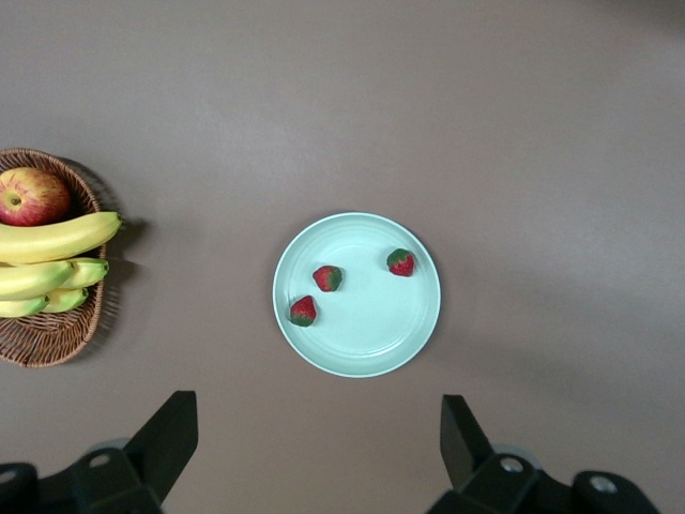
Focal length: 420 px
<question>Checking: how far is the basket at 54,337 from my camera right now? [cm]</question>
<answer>55.6 centimeters</answer>
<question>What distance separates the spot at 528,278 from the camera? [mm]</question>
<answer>495 millimeters</answer>
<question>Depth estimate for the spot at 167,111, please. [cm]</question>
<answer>51.1 centimeters</answer>
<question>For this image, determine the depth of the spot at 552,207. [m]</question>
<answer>0.481 meters</answer>
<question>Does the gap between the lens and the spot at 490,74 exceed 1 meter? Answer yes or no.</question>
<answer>no</answer>
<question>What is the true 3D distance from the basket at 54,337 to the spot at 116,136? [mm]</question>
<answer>283 millimeters</answer>
